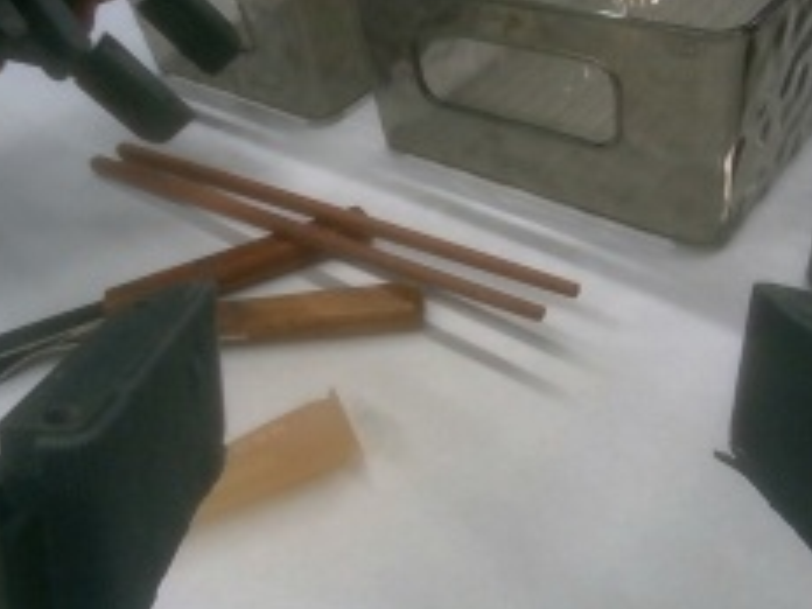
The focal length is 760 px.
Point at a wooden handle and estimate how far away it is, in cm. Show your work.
Location: (292, 449)
Edge pixels: (253, 430), (282, 490)
Size in the image = sqrt((282 - 253)^2 + (490 - 430)^2) = 67 px
Physical size ≈ 1.8 cm
Distance from the camera = focal length * physical size / size in the image = 760 * 1.8 / 67 = 20.4 cm
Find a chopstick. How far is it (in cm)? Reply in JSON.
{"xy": [180, 190], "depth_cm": 31.8}
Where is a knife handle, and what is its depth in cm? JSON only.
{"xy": [334, 313], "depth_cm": 24.2}
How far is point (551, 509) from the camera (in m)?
0.19
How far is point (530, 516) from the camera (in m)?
0.19
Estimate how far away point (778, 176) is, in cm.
26.3
